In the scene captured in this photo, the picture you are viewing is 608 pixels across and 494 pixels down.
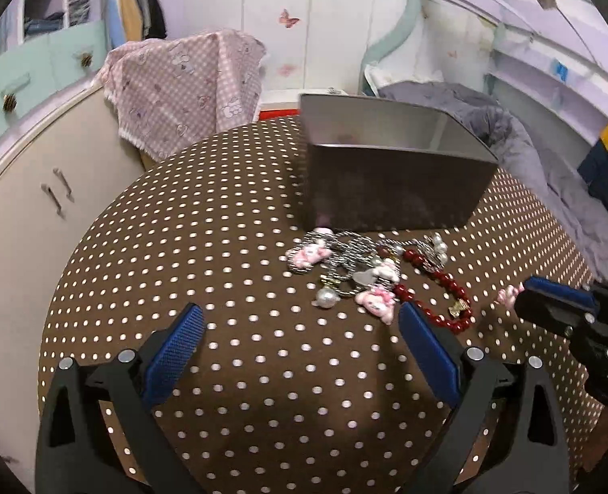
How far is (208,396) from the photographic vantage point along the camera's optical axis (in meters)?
0.099

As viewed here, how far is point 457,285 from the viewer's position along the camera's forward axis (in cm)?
13.9

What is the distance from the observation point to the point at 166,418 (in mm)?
87

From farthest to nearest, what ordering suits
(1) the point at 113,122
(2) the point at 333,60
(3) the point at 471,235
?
(2) the point at 333,60 → (1) the point at 113,122 → (3) the point at 471,235

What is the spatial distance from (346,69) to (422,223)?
1603mm

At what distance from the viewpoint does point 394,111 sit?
186 mm

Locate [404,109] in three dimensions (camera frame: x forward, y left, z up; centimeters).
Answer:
(18.3, -9.1, 12.2)

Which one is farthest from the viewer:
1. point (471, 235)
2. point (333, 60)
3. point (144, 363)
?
point (333, 60)

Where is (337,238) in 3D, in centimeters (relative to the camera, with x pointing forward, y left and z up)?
(16.4, -2.2, 0.5)

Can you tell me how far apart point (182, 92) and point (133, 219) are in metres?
0.783

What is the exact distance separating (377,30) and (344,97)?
158.9cm

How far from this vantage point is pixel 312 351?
0.389 ft

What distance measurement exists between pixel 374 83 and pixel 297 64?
1.599 ft

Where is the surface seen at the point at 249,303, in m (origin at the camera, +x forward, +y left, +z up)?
(0.134, 0.030, -0.031)

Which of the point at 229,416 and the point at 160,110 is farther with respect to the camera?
the point at 160,110

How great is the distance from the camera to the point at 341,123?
19.4 centimetres

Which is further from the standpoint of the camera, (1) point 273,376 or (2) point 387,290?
(2) point 387,290

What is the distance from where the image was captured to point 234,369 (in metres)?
0.110

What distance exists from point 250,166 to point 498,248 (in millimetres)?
236

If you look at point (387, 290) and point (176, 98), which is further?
point (176, 98)

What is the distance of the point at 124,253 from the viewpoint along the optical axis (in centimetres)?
14.8

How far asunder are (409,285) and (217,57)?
874mm

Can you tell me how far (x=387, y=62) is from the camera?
1230 millimetres
